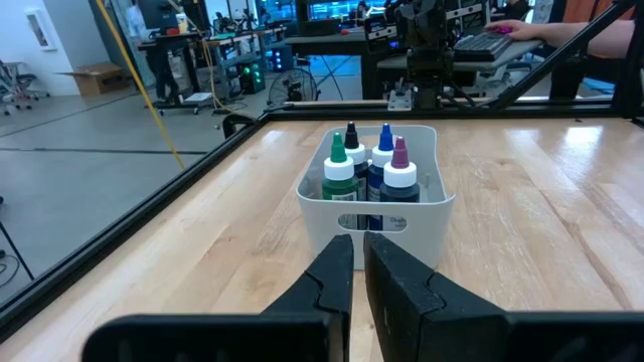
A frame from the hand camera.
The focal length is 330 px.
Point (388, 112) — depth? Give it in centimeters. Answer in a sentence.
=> The range from the camera to point (388, 112) is 72.4 centimeters.
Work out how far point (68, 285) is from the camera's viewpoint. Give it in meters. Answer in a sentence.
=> From where the picture was taken, point (68, 285) is about 0.332 meters away.
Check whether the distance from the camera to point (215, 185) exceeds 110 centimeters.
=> No
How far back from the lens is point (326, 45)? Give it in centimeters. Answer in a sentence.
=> Point (326, 45) appears at a camera distance of 118.3 centimeters.
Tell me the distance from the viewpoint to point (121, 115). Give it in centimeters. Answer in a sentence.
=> From the viewpoint of this photo, point (121, 115) is 434.6 centimeters away.
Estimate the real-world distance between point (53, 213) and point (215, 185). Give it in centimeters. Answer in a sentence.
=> The distance from point (53, 213) to point (215, 185) is 231.9 centimeters.
